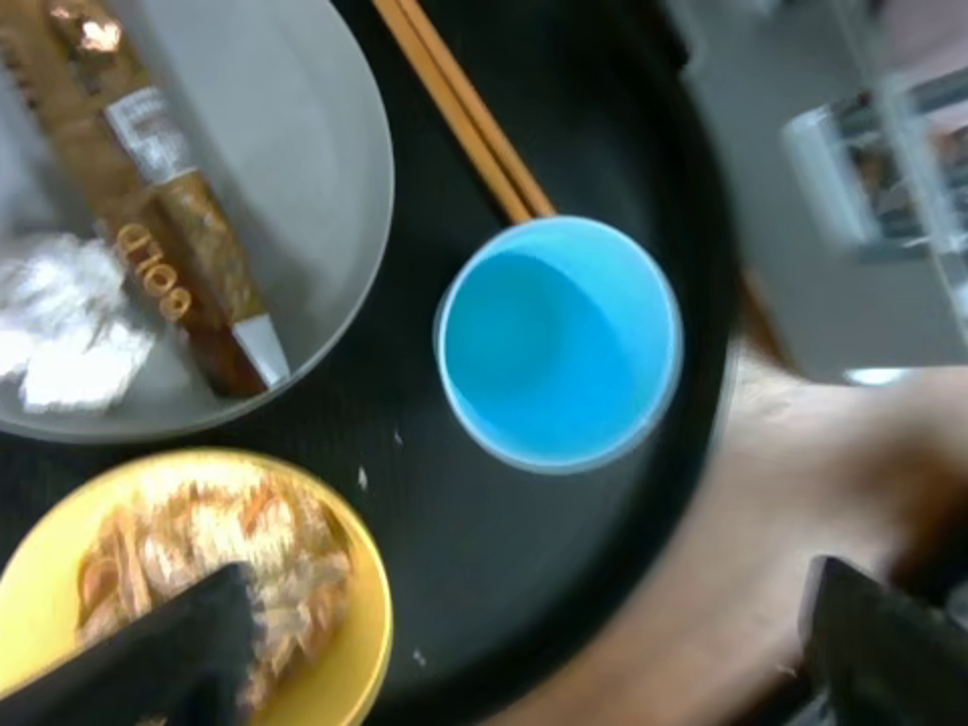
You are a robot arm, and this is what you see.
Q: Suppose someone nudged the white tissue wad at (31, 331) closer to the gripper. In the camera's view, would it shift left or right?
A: right
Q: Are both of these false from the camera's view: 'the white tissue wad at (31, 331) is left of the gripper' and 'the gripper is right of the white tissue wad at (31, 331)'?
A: no
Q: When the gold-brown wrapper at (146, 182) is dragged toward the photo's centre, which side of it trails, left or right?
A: left
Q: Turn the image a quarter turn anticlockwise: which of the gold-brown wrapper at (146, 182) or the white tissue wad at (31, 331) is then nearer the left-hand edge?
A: the gold-brown wrapper
